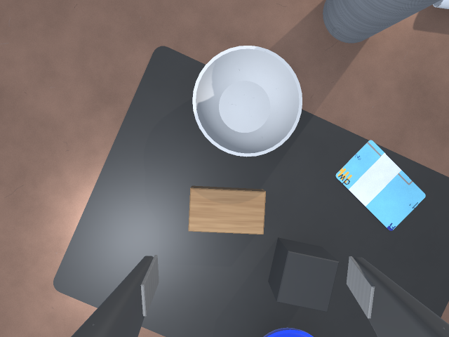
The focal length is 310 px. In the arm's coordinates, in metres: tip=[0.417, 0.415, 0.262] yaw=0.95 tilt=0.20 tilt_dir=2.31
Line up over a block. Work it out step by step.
Block: at (226, 210)
Going straight down, the gripper lands at: (230, 200)
Error right in the picture ≈ -0.004 m
Error up in the picture ≈ -0.009 m
Picture right, in the arm's axes = (cos(yaw), sin(yaw)) = (cos(0.95), sin(0.95)) = (0.582, 0.813)
Picture up, in the arm's axes = (-sin(yaw), cos(yaw)) = (-0.813, 0.582)
Move = error right × picture right + error up × picture up = -0.004 × (0.582, 0.813) + (-0.009) × (-0.813, 0.582) = (0.005, -0.008) m
New position = tip + move = (0.417, 0.415) + (0.005, -0.008) = (0.422, 0.407) m
Length of the move = √(0.005² + (-0.008)²) = 0.009 m
Lined up already (within 0.02 m)? 0.009 < 0.02, so yes
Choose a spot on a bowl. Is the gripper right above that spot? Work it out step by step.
Bowl: at (247, 100)
Going straight down, the gripper lands at: (230, 200)
Error right in the picture ≈ 0.018 m
Error up in the picture ≈ 0.100 m
Picture right, in the arm's axes = (cos(yaw), sin(yaw)) = (cos(0.95), sin(0.95)) = (0.582, 0.813)
Picture up, in the arm's axes = (-sin(yaw), cos(yaw)) = (-0.813, 0.582)
Move = error right × picture right + error up × picture up = 0.018 × (0.582, 0.813) + 0.100 × (-0.813, 0.582) = (-0.071, 0.073) m
New position = tip + move = (0.417, 0.415) + (-0.071, 0.073) = (0.346, 0.488) m
Length of the move = √((-0.071)² + 0.073²) = 0.102 m
Lined up (within 0.02 m)? 0.102 ≥ 0.02, so no
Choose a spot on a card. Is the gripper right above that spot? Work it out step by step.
Card: at (380, 185)
Going straight down, the gripper lands at: (230, 200)
Error right in the picture ≈ 0.160 m
Error up in the picture ≈ 0.012 m
Picture right, in the arm's axes = (cos(yaw), sin(yaw)) = (cos(0.95), sin(0.95)) = (0.582, 0.813)
Picture up, in the arm's axes = (-sin(yaw), cos(yaw)) = (-0.813, 0.582)
Move = error right × picture right + error up × picture up = 0.160 × (0.582, 0.813) + 0.012 × (-0.813, 0.582) = (0.083, 0.137) m
New position = tip + move = (0.417, 0.415) + (0.083, 0.137) = (0.500, 0.552) m
Length of the move = √(0.083² + 0.137²) = 0.160 m
Lined up (within 0.02 m)? 0.160 ≥ 0.02, so no
